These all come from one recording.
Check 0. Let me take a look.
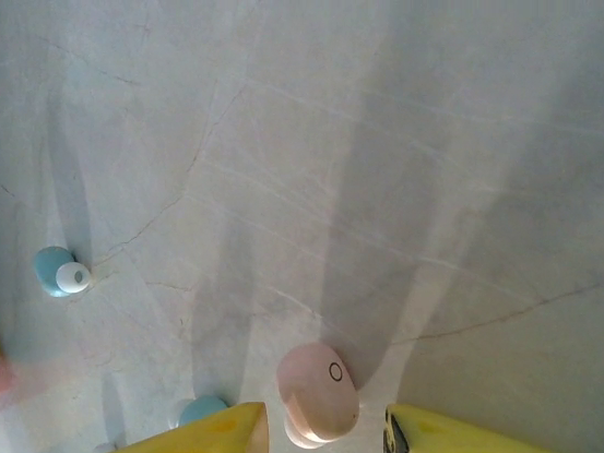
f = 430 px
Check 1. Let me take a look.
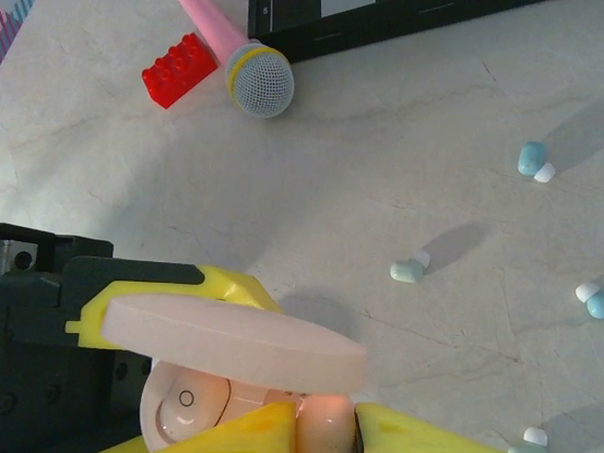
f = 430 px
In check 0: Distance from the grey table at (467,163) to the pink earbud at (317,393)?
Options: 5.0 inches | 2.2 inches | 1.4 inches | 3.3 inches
2.2 inches
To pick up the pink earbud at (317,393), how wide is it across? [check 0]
0.7 inches
